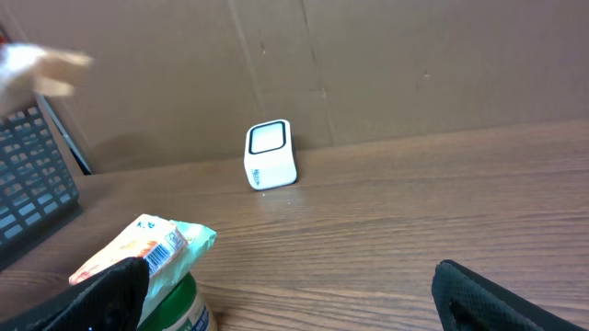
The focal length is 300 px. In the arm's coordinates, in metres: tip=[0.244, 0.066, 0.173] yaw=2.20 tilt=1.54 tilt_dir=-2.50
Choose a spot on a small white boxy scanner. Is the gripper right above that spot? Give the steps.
Small white boxy scanner: pixel (269, 159)
Spot straight below the gripper: below the picture
Error right in the picture ≈ -0.082 m
Error up in the picture ≈ 0.409 m
Picture right, in the arm's axes = (cos(yaw), sin(yaw)) = (cos(2.20), sin(2.20)) = (-0.589, 0.808)
Picture up, in the arm's axes = (-sin(yaw), cos(yaw)) = (-0.808, -0.589)
Move = error right × picture right + error up × picture up = -0.082 × (-0.589, 0.808) + 0.409 × (-0.808, -0.589) = (-0.282, -0.307) m
Goal = tip + move = (0.244, 0.066) + (-0.282, -0.307) = (-0.038, -0.241) m
Length of the move = √((-0.282)² + (-0.307)²) = 0.417 m
Lined up (within 0.02 m)? 0.417 ≥ 0.02, so no
